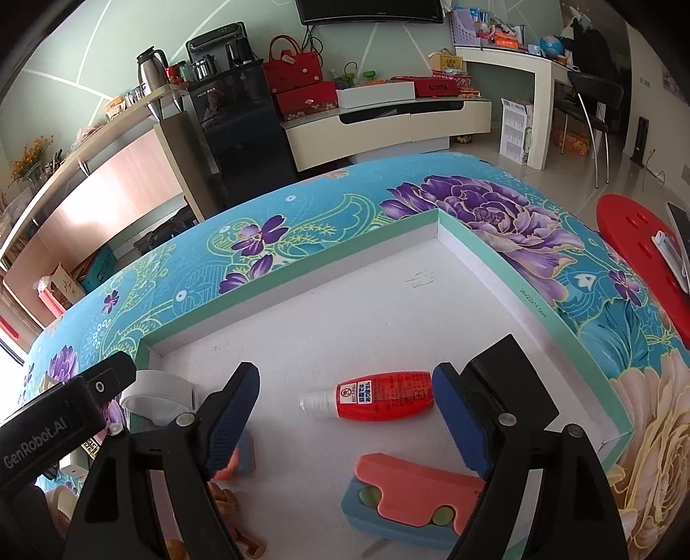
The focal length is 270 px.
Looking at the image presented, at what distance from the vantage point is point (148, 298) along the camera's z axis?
0.248m

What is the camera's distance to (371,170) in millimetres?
320

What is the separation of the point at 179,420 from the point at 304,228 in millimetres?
228

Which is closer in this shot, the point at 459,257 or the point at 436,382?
the point at 436,382

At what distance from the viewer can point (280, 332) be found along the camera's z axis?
0.189 meters

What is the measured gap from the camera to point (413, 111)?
1.098 metres

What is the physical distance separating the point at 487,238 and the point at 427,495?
21.0 centimetres

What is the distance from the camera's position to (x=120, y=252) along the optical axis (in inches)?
48.89

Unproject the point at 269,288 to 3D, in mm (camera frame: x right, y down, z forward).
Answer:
(-57, -6, 198)

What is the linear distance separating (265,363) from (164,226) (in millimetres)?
969

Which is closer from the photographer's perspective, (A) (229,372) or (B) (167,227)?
(A) (229,372)

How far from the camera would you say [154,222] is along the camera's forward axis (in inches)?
48.81

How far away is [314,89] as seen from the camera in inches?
39.33

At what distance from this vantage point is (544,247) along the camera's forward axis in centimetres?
19.0

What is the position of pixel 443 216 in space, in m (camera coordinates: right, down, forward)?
(0.083, -0.067, 0.202)

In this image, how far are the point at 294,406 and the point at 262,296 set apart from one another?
9.0 cm

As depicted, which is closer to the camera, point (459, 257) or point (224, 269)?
point (459, 257)
